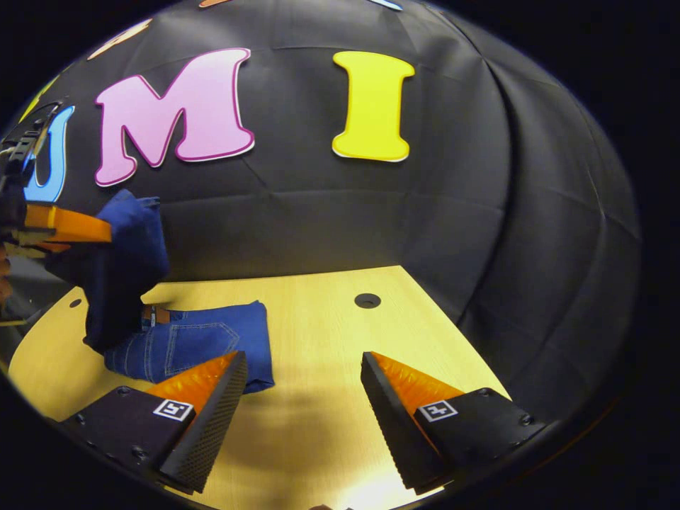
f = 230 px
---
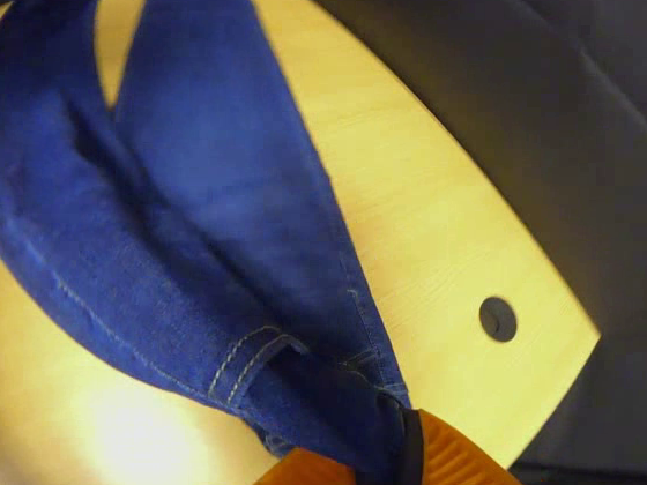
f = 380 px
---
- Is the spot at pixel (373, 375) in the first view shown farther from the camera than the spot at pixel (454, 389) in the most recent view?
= Nope.
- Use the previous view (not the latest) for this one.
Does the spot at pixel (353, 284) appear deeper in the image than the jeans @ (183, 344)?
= Yep.
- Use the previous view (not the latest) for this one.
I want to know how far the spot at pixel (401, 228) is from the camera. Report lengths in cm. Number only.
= 54.8
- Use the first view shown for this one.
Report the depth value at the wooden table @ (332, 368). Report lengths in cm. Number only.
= 30.2
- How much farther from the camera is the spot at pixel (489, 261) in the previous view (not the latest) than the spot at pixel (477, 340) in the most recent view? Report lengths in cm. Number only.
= 20.2
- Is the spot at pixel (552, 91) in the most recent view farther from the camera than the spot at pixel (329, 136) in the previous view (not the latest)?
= Nope.
